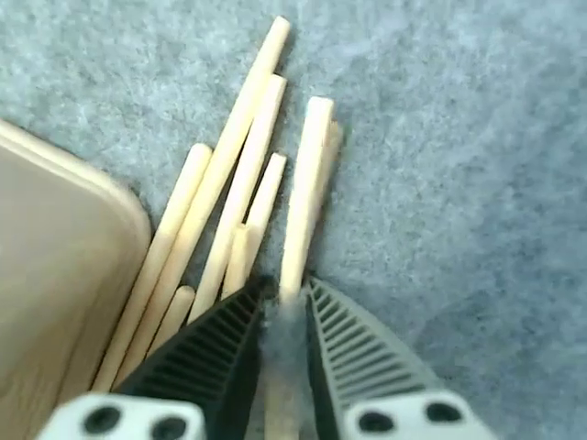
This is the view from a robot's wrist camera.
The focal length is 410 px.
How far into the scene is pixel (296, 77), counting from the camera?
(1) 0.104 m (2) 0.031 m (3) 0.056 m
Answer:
1
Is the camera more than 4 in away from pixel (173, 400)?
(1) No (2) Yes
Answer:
1
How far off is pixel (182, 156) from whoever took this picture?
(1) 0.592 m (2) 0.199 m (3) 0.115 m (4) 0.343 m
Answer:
3
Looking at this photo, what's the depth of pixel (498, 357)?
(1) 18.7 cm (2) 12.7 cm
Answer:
2
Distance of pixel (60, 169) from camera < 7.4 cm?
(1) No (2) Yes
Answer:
1
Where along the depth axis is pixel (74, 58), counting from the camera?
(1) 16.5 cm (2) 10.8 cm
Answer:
2
